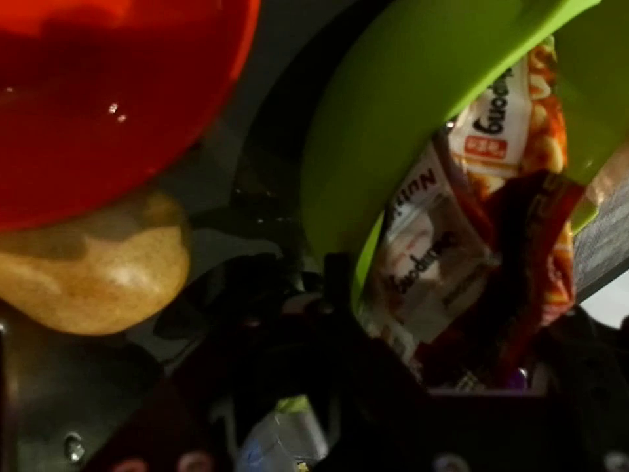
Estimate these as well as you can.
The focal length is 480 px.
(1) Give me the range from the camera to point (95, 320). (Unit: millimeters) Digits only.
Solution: 180
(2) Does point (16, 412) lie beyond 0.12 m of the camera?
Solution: Yes
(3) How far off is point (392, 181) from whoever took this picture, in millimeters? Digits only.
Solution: 140
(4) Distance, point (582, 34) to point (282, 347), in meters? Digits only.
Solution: 0.208
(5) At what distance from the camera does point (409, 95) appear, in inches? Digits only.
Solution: 5.2
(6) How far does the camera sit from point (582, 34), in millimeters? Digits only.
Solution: 220
